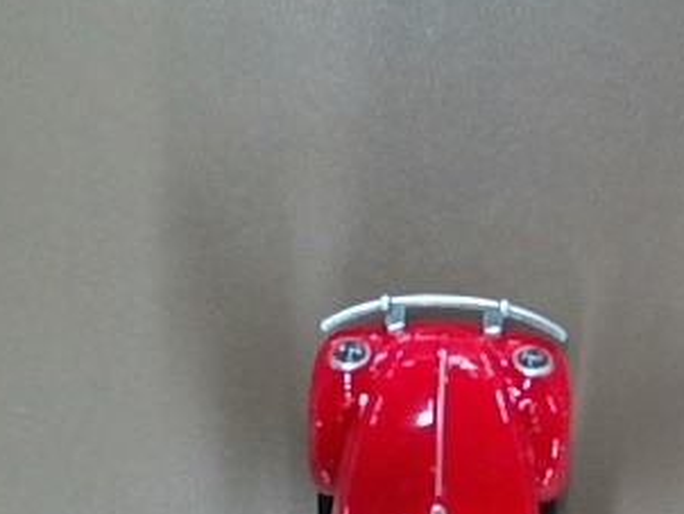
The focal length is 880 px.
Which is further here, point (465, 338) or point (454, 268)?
point (454, 268)

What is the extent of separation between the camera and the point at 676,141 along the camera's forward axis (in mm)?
155

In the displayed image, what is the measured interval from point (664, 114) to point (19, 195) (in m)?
0.119

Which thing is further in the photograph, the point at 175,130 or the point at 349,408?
the point at 175,130

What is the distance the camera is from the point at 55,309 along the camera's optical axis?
0.174m

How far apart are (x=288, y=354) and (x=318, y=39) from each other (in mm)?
57

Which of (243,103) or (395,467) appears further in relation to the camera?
(243,103)

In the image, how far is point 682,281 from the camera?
6.16 inches

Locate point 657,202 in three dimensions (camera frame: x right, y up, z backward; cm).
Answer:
(5.8, 1.0, -15.6)

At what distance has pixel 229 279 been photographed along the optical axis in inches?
6.66

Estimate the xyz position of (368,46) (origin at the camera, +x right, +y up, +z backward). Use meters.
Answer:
(0.005, 0.037, -0.161)

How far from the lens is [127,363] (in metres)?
0.173

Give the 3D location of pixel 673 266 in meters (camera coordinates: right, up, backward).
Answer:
(0.061, -0.001, -0.156)

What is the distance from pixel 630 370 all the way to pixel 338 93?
0.074 meters

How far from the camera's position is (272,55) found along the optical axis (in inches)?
6.46

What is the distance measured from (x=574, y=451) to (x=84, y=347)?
95 millimetres

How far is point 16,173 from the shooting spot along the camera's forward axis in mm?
173

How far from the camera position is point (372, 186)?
0.163m

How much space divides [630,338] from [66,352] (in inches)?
4.20

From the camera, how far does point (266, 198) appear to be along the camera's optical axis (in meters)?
0.167

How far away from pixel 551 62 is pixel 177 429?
0.321 feet
